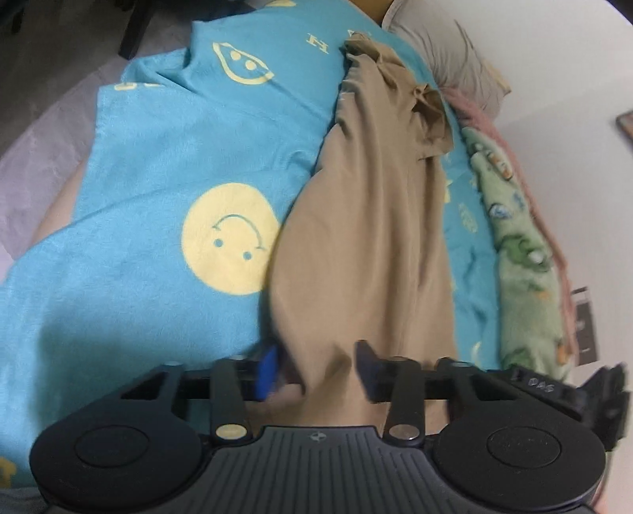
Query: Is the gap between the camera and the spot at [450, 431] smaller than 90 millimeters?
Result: yes
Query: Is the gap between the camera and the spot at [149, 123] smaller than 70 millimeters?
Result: no
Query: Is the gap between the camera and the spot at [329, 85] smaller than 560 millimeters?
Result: yes
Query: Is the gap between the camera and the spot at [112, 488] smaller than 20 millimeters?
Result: no
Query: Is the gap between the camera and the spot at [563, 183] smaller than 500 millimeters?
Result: no
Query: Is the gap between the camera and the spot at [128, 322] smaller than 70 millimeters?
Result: no
